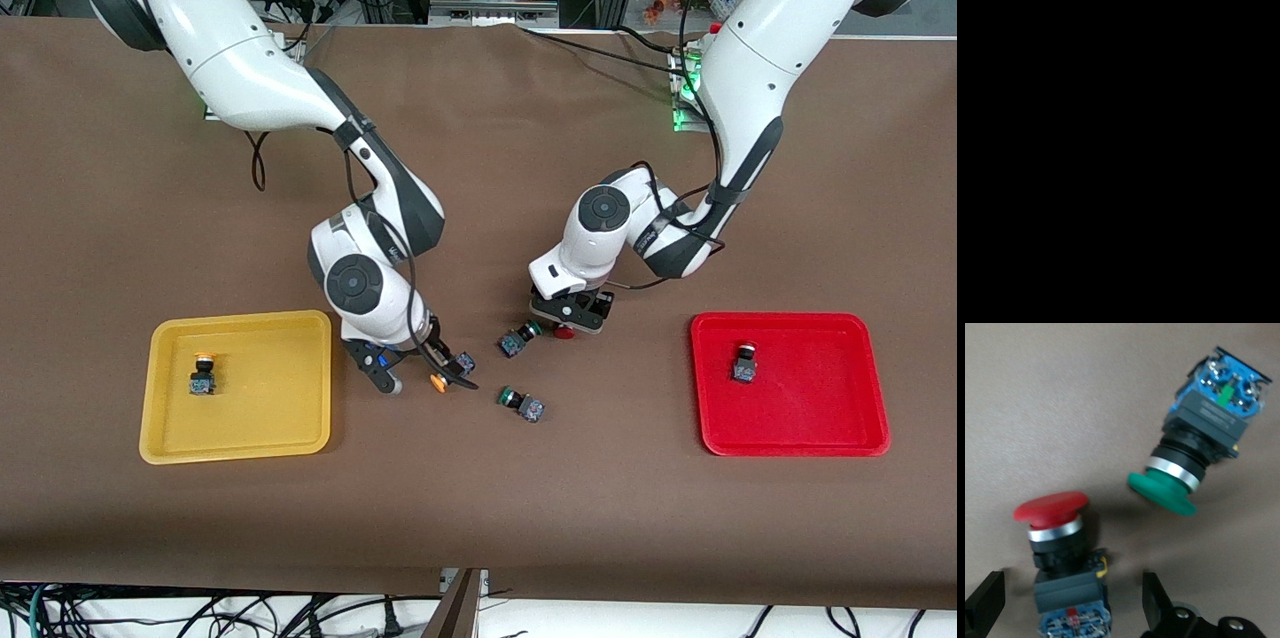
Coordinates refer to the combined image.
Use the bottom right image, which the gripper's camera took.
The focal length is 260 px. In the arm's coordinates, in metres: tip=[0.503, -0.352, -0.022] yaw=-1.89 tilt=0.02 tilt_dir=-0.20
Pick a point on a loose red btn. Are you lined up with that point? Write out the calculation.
Loose red btn: at (1061, 549)
Spot straight below the gripper: (1073, 579)
Offset right in the image ≈ -0.003 m
Offset up in the image ≈ 0.032 m
Image right, in the arm's axes = (cos(yaw), sin(yaw)) = (cos(-1.89), sin(-1.89)) = (-0.314, -0.949)
Image up, in the arm's axes = (-sin(yaw), cos(yaw)) = (0.949, -0.314)
Move = offset right × image right + offset up × image up = -0.003 × (-0.314, -0.949) + 0.032 × (0.949, -0.314) = (0.031, -0.007) m
New position = tip + move = (0.503, -0.352) + (0.031, -0.007) = (0.534, -0.359) m
Distance to move = √(0.031² + (-0.007)²) = 0.032 m
Lined up (within 0.02 m)? 0.032 ≥ 0.02, so no
